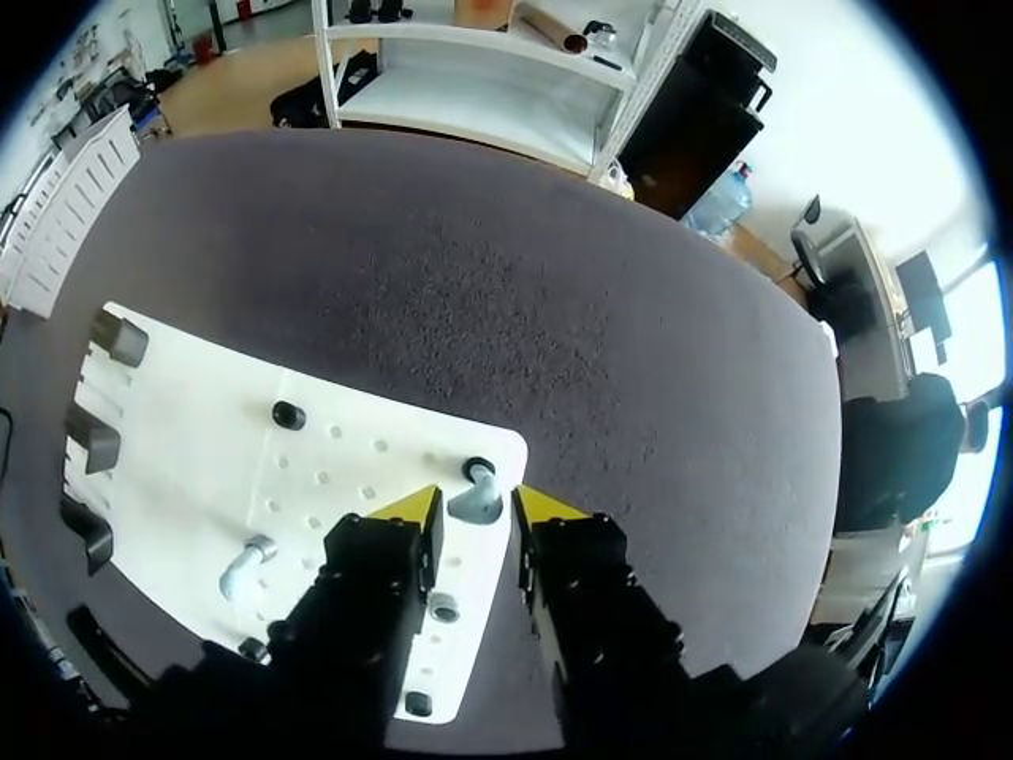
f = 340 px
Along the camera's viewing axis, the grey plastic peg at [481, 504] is 101 mm out.
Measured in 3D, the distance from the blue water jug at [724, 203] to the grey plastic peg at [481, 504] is 1551 mm.
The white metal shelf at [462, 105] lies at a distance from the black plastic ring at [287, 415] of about 1476 mm.
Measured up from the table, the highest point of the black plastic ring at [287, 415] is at 17 mm.
